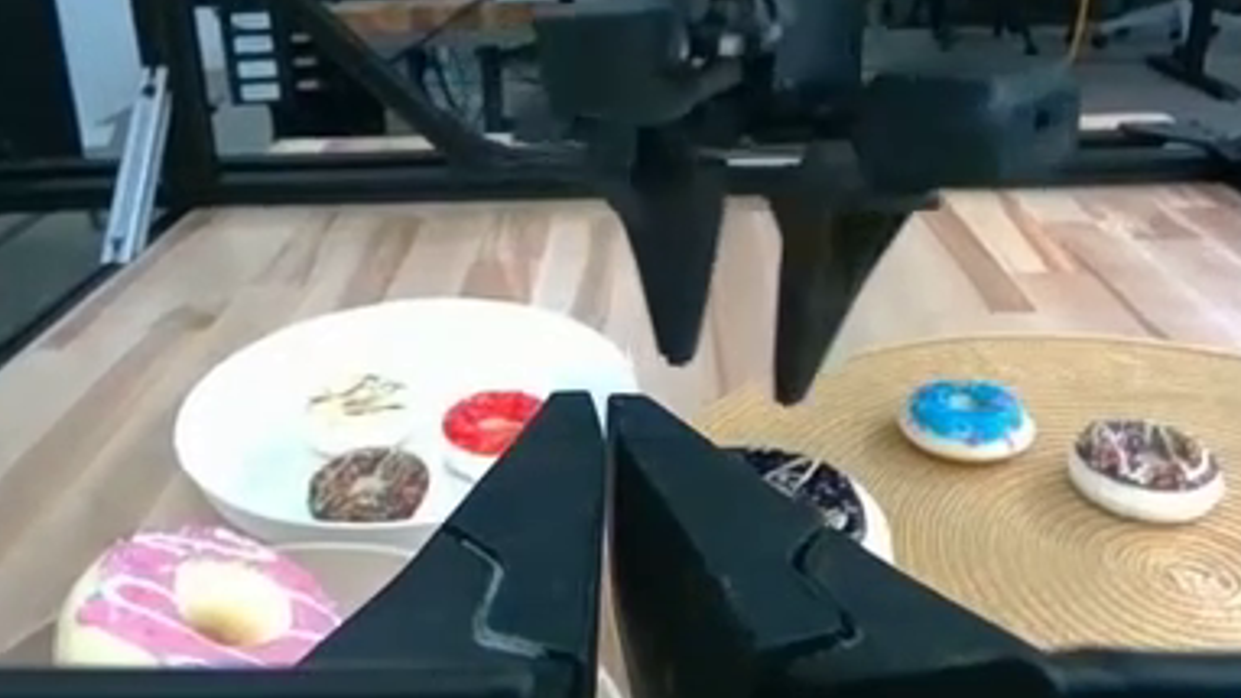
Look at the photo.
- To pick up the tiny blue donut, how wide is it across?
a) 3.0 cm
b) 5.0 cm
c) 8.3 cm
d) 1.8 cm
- b) 5.0 cm
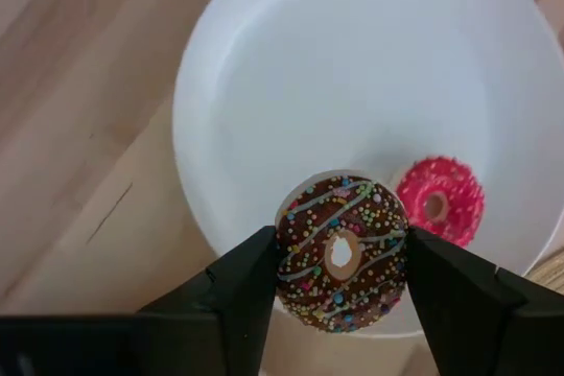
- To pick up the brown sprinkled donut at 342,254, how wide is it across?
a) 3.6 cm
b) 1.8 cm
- a) 3.6 cm
